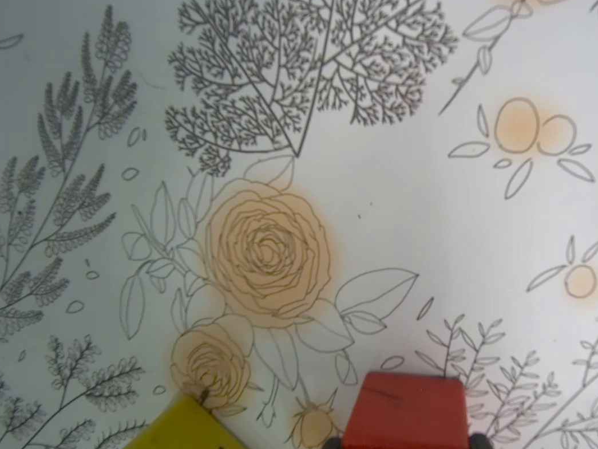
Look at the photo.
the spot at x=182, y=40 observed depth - 11.9 centimetres
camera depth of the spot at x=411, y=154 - 9.9 centimetres
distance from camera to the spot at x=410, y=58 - 9.6 centimetres
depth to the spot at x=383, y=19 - 9.7 centimetres
